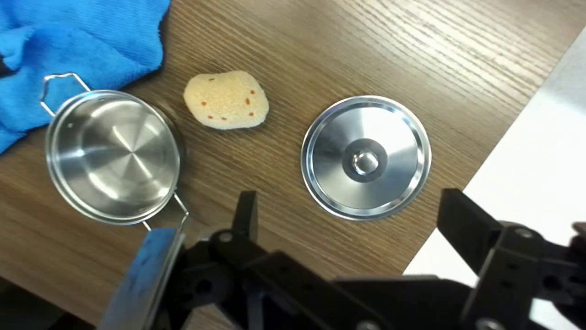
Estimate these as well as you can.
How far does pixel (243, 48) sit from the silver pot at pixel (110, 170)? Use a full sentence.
A string stretched from the silver pot at pixel (110, 170) to pixel (243, 48) would measure 142mm.

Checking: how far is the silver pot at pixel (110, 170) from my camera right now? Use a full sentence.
The estimated depth of the silver pot at pixel (110, 170) from the camera is 267mm.

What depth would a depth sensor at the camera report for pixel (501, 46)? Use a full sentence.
As far as I can tell, pixel (501, 46) is 249mm from the camera.

